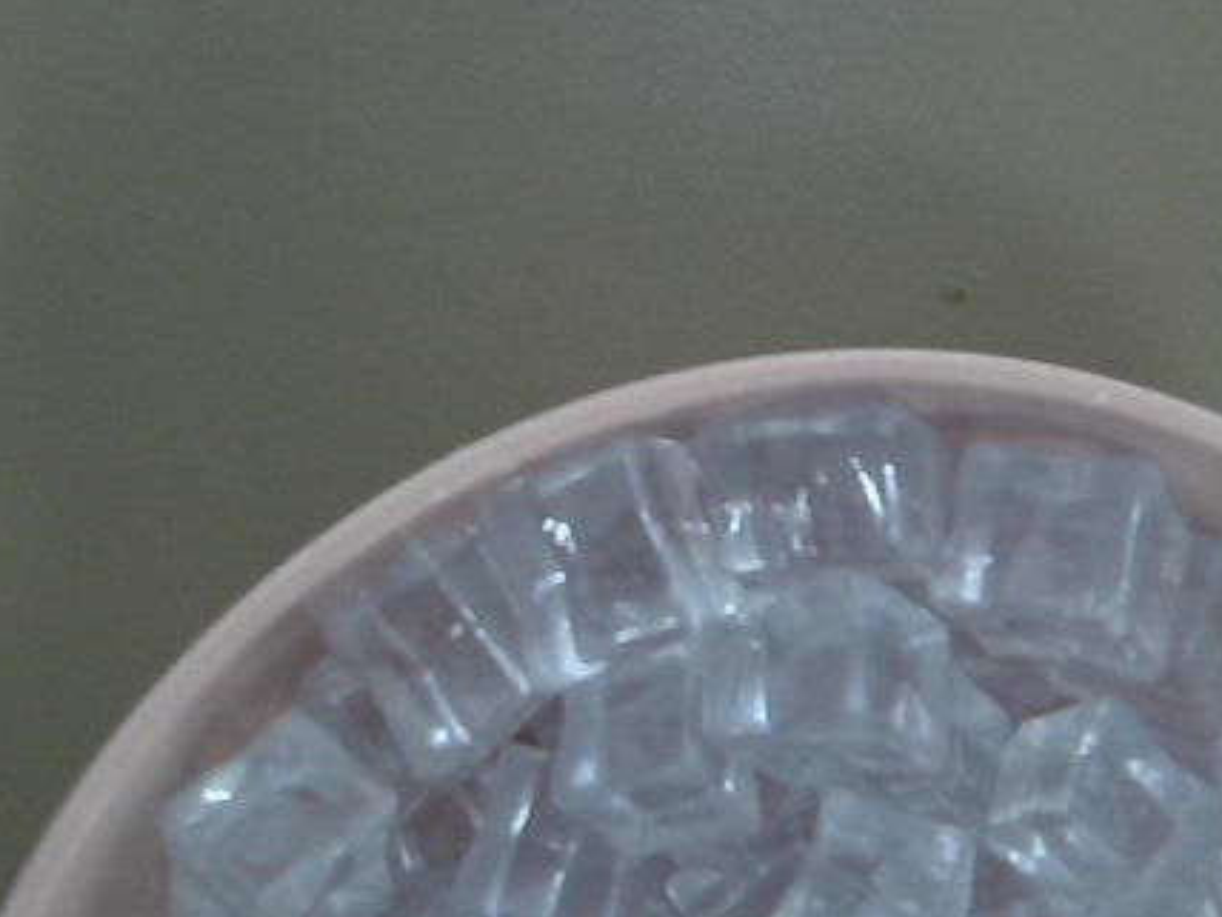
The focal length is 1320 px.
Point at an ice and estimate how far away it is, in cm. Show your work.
Location: (1114, 832)
Endpoints: (1012, 740), (1193, 910)
Span in the image = sqrt((1193 - 1012)^2 + (910 - 740)^2) = 248 px
Real span: about 3.2 cm
Distance from the camera = focal length * real span / span in the image = 1320 * 3.2 / 248 = 17.0 cm
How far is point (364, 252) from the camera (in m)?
0.234
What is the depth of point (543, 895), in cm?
15.9
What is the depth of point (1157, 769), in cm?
16.9
